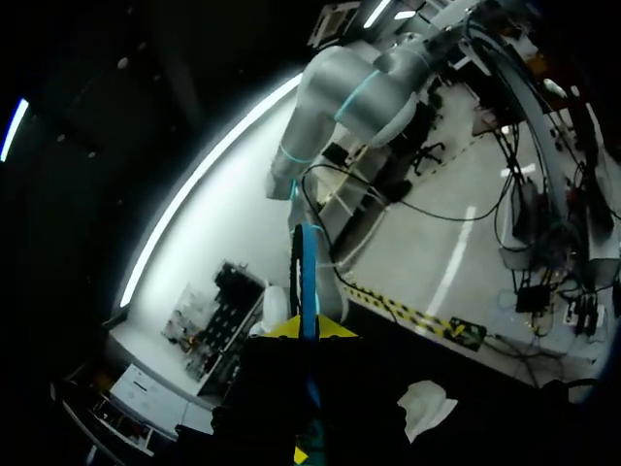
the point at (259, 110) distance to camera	2.66 m
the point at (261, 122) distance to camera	3.05 m
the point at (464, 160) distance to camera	1.74 m
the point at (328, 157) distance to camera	3.01 m
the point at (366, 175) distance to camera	3.50 m
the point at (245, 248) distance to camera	2.93 m
